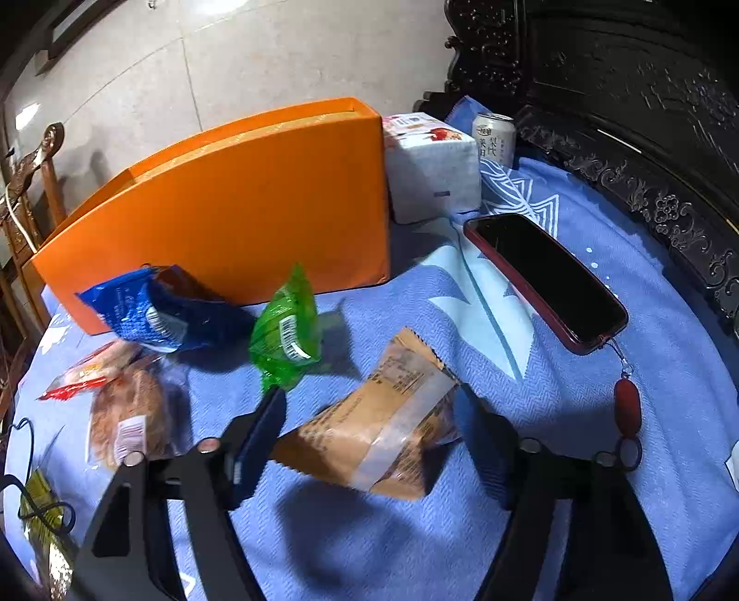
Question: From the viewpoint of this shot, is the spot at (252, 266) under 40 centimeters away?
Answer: yes

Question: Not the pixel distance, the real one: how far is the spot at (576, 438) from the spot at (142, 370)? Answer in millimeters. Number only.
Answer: 262

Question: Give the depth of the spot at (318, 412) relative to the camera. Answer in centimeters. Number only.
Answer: 14.3

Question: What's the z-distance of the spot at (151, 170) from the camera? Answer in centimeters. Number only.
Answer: 26.9

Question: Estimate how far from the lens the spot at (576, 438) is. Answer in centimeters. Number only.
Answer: 11.3

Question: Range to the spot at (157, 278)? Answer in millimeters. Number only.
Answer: 121

